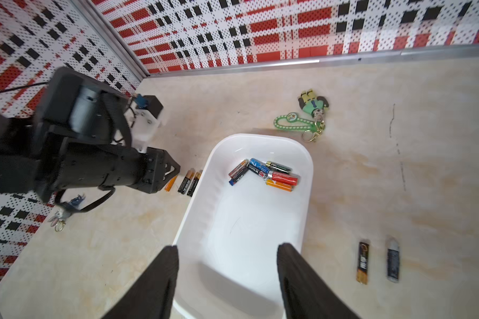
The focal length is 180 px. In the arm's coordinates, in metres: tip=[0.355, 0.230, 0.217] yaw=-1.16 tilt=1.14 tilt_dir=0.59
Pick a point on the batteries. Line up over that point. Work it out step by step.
Batteries: pixel (260, 173)
Where the gripper would land: (277, 285)
Gap right in the picture ≈ -0.001 m
Gap up in the picture ≈ 0.156 m
Picture right, in the arm's axes = (cos(yaw), sin(yaw)) = (cos(-1.16), sin(-1.16)) = (0.399, -0.917)
Picture up, in the arm's axes = (-sin(yaw), cos(yaw)) = (0.917, 0.399)
Move = gap right * picture right + gap up * picture up = -0.001 * (0.399, -0.917) + 0.156 * (0.917, 0.399) = (0.143, 0.063) m
Goal = tip + move = (0.355, 0.230) + (0.143, 0.063) = (0.498, 0.293) m
Length of the move = sqrt(0.143^2 + 0.063^2) = 0.156 m
Lined up to begin with (within 0.02 m)? 0.156 >= 0.02, so no
